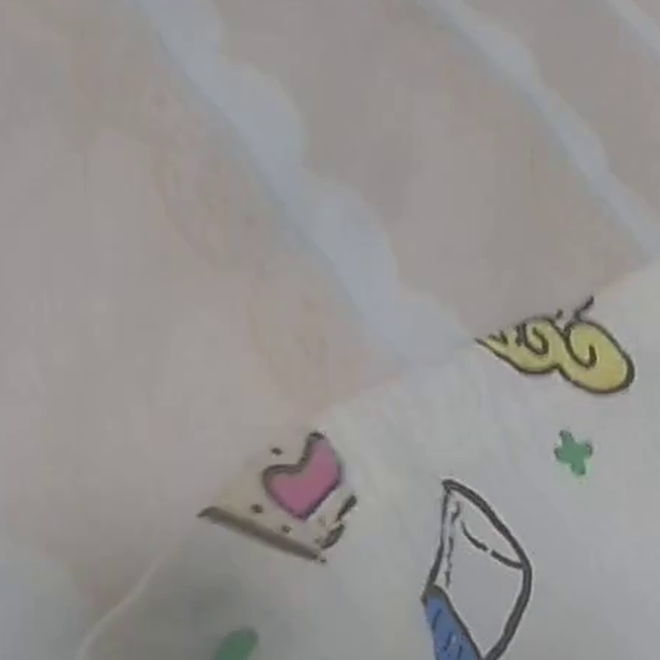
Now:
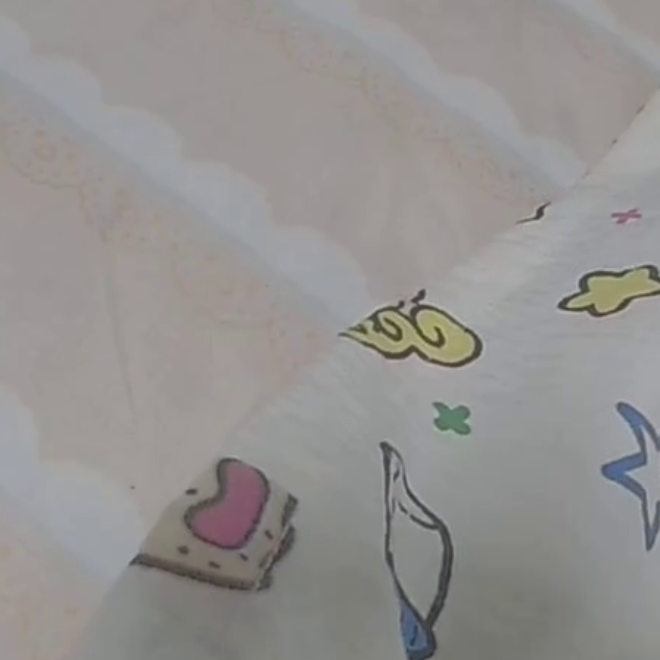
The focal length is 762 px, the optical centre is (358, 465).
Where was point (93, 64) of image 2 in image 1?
out of view
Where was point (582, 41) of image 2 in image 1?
[469, 88]
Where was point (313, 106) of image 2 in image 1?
out of view
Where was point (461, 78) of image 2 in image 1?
[246, 73]
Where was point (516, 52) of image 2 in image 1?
[356, 68]
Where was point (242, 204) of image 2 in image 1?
out of view
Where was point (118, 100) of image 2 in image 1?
out of view
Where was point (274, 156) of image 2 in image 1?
out of view
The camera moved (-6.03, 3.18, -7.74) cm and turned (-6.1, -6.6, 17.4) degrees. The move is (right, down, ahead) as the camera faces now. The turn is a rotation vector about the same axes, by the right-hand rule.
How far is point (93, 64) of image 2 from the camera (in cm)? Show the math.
Match in image 1: out of view, so can't triangulate
Depth by eye ≈ 18.4 cm
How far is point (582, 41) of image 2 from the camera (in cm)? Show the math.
Match in image 1: (469, 88)
Lens distortion: too large to triangulate
Depth by eye ≈ 22.5 cm
